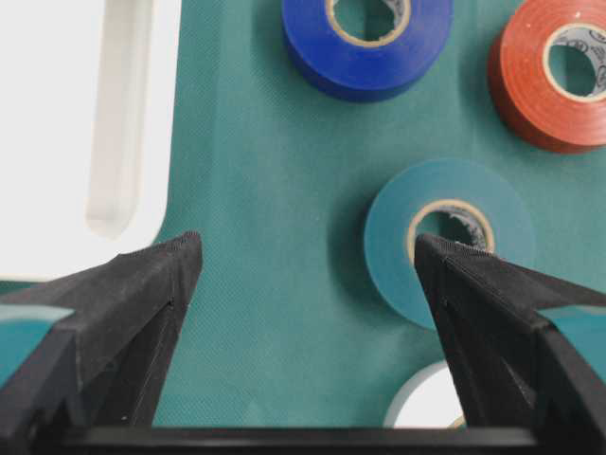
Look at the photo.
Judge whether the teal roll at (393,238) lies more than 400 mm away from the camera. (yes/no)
No
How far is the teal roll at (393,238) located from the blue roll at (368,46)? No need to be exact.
Roughly 83 mm
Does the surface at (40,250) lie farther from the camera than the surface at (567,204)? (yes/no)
No
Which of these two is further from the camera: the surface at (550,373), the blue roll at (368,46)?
The blue roll at (368,46)
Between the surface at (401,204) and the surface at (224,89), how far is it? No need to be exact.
Roughly 94 mm
